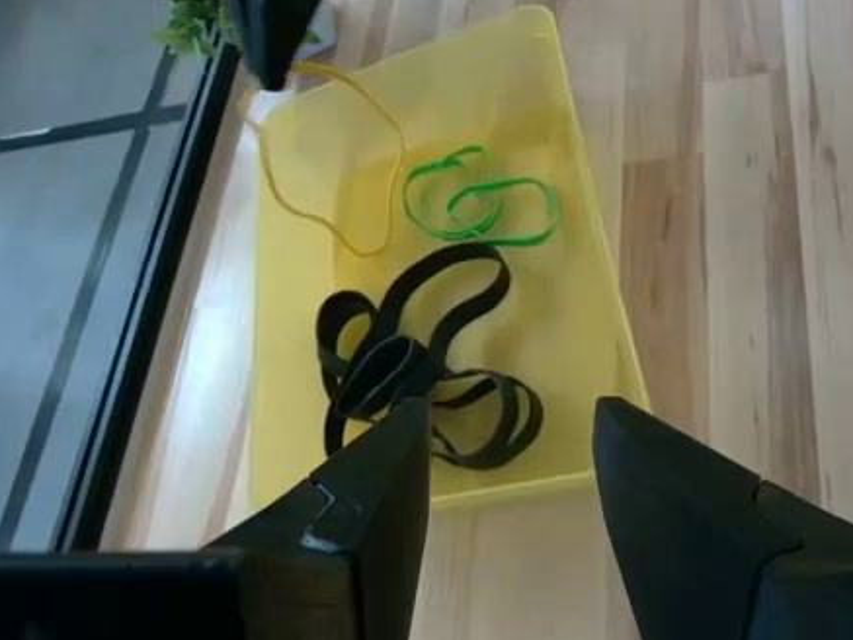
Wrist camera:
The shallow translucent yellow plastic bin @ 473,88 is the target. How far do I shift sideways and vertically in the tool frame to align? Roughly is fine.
left: 1 centimetre / up: 6 centimetres

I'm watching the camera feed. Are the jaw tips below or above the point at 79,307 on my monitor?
below

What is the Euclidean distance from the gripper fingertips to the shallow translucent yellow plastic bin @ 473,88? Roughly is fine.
about 32 centimetres

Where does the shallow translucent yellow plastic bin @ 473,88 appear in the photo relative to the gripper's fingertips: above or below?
above

